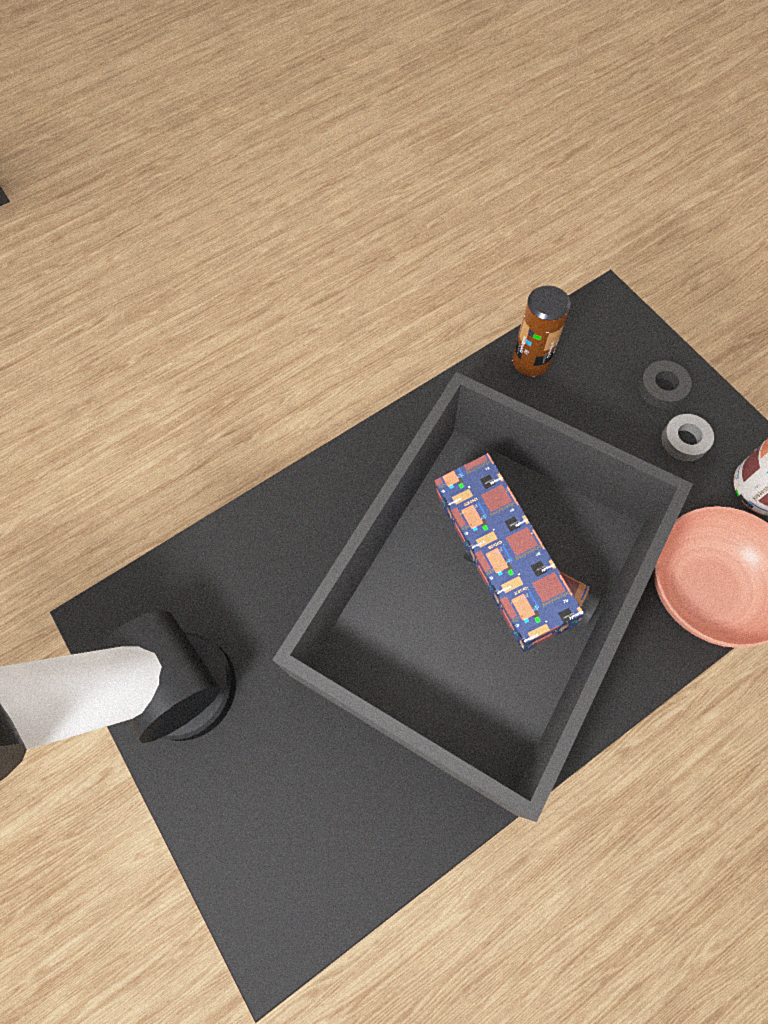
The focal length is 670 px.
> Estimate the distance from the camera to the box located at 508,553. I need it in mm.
725 millimetres
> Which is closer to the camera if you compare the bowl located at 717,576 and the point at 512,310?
The bowl located at 717,576
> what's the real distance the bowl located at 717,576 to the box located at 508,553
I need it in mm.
301 millimetres
